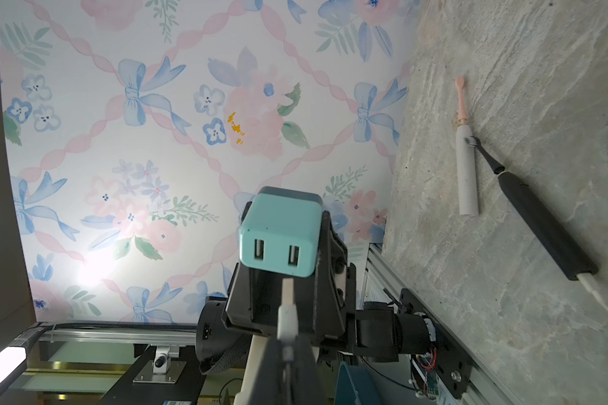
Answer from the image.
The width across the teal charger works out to 1.5 inches.
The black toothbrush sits 10.7 inches from the camera.
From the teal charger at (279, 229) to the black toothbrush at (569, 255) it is 12.4 inches.
